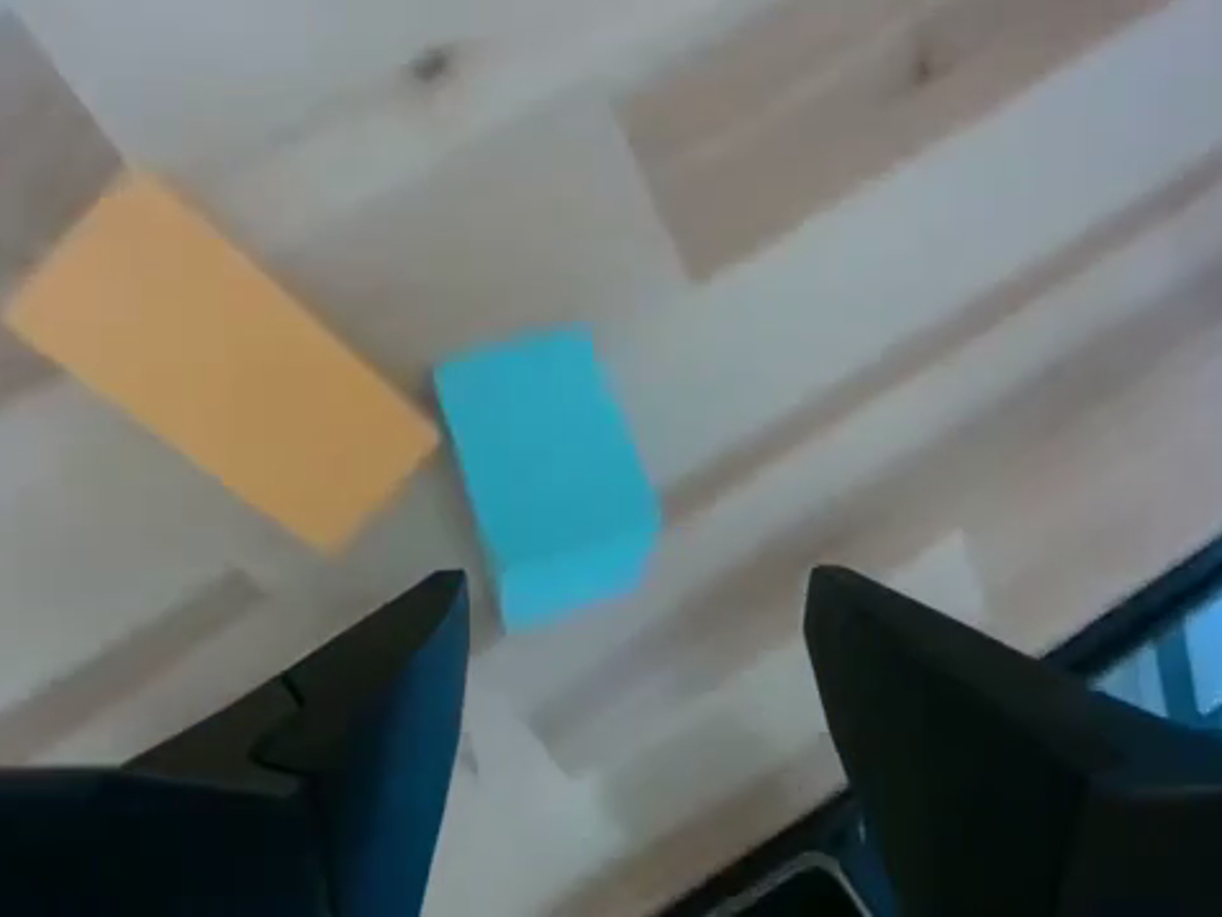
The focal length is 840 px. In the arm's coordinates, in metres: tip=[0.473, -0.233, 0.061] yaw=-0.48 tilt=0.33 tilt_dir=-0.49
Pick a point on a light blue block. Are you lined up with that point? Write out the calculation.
Light blue block: at (566, 507)
Where the gripper would land: (563, 521)
Error right in the image ≈ 0.001 m
Error up in the image ≈ 0.002 m
Image right, in the arm's axes = (cos(yaw), sin(yaw)) = (cos(-0.48), sin(-0.48)) = (0.887, -0.462)
Image up, in the arm's axes = (-sin(yaw), cos(yaw)) = (0.462, 0.887)
Move = error right · image right + error up · image up = 0.001 · (0.887, -0.462) + 0.002 · (0.462, 0.887) = (0.002, 0.001) m
Target = tip + move = (0.473, -0.233) + (0.002, 0.001) = (0.475, -0.232) m
Length of the move = √(0.002² + 0.001²) = 0.002 m
Lined up (within 0.02 m)? 0.002 < 0.02, so yes
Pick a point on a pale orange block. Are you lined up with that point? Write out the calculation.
Pale orange block: at (150, 309)
Where the gripper would land: (563, 521)
Error right in the image ≈ -0.058 m
Error up in the image ≈ 0.036 m
Image right, in the arm's axes = (cos(yaw), sin(yaw)) = (cos(-0.48), sin(-0.48)) = (0.887, -0.462)
Image up, in the arm's axes = (-sin(yaw), cos(yaw)) = (0.462, 0.887)
Move = error right · image right + error up · image up = -0.058 · (0.887, -0.462) + 0.036 · (0.462, 0.887) = (-0.035, 0.059) m
Target = tip + move = (0.473, -0.233) + (-0.035, 0.059) = (0.438, -0.174) m
Length of the move = √((-0.035)² + 0.059²) = 0.069 m
Lined up (within 0.02 m)? 0.069 ≥ 0.02, so no
